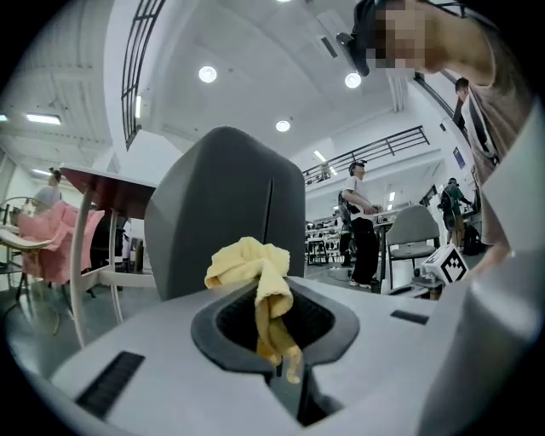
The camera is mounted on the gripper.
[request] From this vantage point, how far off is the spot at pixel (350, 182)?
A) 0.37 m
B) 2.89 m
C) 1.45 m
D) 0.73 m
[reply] C)
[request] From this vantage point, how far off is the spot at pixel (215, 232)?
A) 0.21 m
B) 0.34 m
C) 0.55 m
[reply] A)
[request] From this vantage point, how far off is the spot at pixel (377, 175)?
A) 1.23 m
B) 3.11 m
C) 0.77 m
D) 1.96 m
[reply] B)
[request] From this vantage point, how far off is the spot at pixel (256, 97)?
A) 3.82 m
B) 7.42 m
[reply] A)
